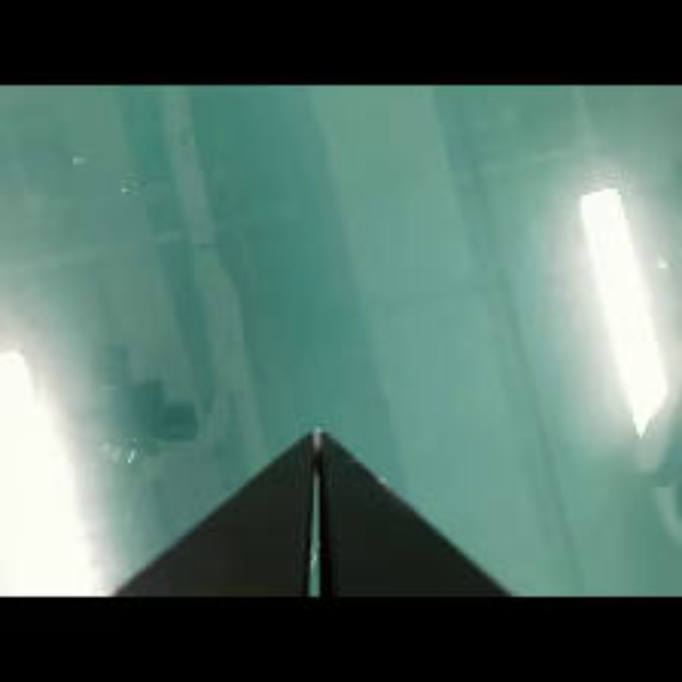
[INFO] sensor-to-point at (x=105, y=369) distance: 0.431 meters
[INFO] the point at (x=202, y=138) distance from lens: 0.444 meters
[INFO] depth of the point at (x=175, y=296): 0.441 meters
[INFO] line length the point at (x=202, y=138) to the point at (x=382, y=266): 0.137 meters
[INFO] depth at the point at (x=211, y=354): 0.446 meters
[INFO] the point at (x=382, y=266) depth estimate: 0.470 meters
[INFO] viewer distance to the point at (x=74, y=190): 0.428 meters
